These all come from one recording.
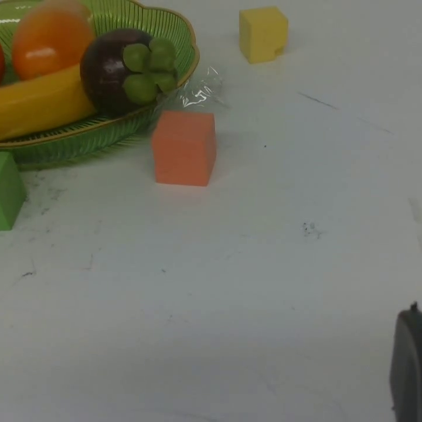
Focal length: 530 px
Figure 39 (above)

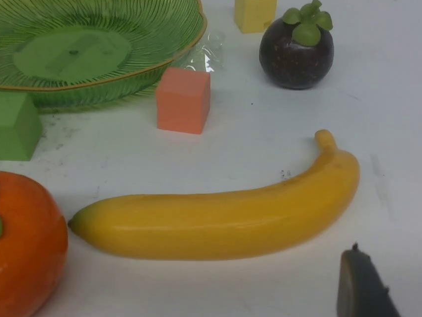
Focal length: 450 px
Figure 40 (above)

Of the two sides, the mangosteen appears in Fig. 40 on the right.
